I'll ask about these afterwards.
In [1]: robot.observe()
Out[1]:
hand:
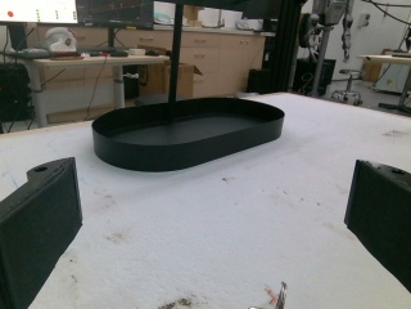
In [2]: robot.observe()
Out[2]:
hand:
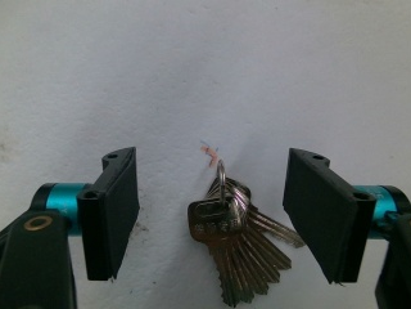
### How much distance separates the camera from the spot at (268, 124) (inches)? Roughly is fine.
5

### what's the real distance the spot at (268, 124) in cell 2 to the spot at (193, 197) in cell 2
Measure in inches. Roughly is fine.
2

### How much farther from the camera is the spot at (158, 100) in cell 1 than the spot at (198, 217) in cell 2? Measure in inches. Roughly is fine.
50

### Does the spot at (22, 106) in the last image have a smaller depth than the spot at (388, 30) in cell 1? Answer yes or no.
Yes

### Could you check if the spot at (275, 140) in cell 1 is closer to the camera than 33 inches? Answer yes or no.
Yes

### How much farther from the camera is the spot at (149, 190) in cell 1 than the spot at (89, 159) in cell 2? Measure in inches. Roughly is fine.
5

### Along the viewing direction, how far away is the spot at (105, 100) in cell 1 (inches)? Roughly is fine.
81

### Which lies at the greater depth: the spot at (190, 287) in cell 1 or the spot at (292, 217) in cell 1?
spot at (292, 217) in cell 1

